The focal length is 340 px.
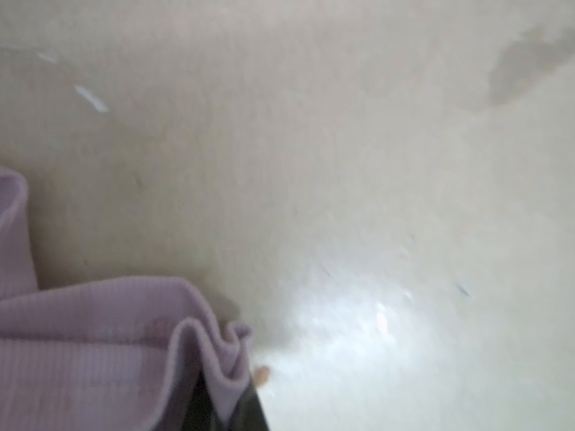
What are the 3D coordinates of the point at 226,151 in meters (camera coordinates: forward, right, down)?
(0.093, -0.018, -0.017)

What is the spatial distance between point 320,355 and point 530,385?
0.071 m

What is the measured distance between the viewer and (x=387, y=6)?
94 millimetres

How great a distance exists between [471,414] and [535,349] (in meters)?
0.028

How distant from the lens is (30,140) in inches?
3.16

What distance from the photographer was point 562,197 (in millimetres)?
119

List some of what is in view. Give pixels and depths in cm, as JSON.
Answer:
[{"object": "beige table", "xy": [337, 156], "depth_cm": 10.0}]

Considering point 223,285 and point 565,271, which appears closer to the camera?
point 223,285

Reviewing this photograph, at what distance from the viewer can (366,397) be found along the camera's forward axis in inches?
4.74

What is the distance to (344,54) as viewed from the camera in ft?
0.309

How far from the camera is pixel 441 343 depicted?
0.122 metres

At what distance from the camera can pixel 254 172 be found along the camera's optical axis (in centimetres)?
9.6

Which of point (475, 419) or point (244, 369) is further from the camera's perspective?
point (475, 419)

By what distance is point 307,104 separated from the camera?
9.5 centimetres

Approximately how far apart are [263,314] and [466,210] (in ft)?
0.220

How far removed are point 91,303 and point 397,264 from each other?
0.088 metres

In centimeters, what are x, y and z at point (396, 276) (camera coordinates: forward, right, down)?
(11.3, 3.1, 1.7)

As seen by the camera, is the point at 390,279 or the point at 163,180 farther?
the point at 390,279
